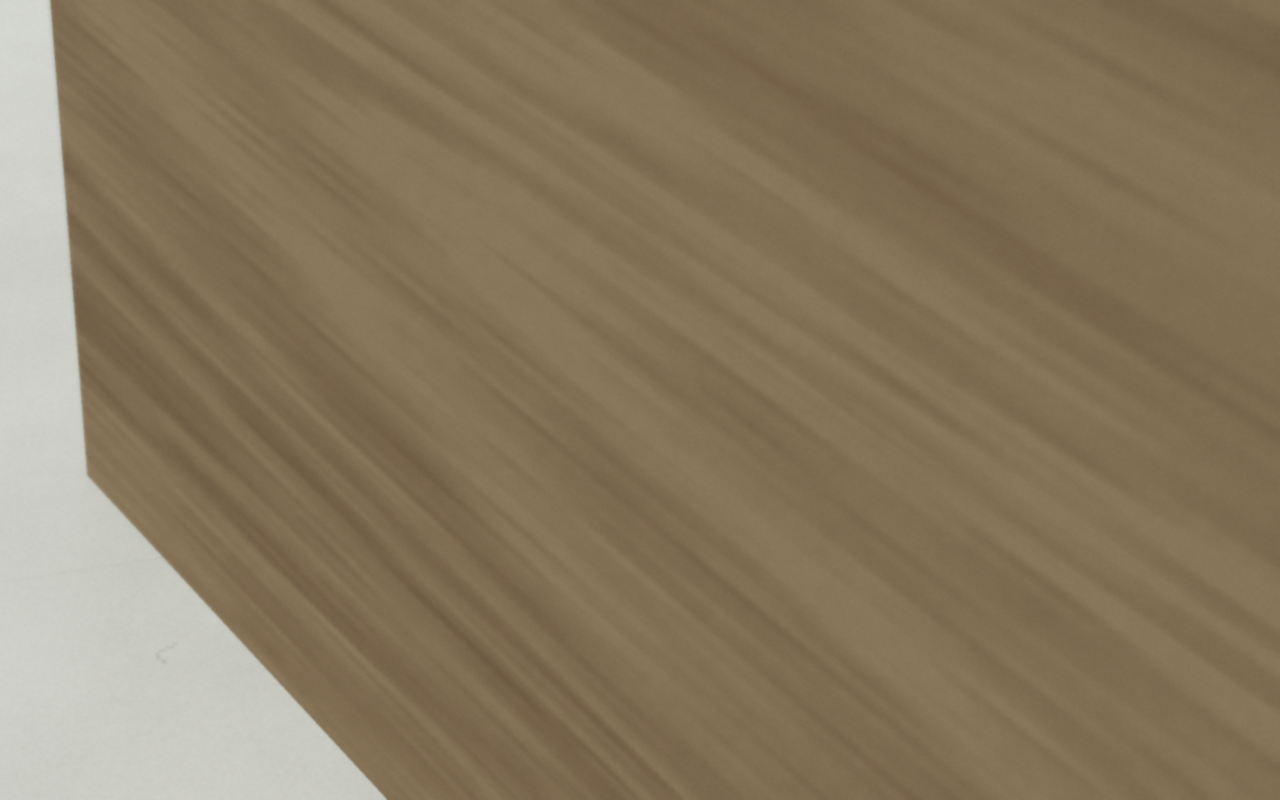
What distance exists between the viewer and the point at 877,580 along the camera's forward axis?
0.248 metres

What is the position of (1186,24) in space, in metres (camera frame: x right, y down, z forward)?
(0.038, -0.026, 0.197)

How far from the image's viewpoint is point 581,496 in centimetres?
28.9

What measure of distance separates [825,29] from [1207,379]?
0.047 meters

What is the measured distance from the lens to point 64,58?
0.376 meters

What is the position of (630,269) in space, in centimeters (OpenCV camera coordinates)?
(-0.1, -1.2, 26.9)

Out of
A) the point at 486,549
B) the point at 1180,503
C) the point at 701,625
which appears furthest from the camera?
the point at 486,549

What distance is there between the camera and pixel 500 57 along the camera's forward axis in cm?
27.8

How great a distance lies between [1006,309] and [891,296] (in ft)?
0.048

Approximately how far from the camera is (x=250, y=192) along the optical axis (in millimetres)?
337

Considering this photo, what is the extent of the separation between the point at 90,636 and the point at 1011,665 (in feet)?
0.585

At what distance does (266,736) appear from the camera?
1.188ft

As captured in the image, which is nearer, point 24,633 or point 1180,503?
point 1180,503

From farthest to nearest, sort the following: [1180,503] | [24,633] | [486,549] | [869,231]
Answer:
[24,633] → [486,549] → [869,231] → [1180,503]

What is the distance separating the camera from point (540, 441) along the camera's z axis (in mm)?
293

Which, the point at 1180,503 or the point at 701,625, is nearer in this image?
the point at 1180,503

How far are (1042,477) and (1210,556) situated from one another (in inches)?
0.73

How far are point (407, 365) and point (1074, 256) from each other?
0.116 meters

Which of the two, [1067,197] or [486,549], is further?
[486,549]

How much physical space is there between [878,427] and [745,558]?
0.095 ft

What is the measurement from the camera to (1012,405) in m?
0.225

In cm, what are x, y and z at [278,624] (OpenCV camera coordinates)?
(-4.6, 2.9, 36.6)

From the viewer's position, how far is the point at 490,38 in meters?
0.279
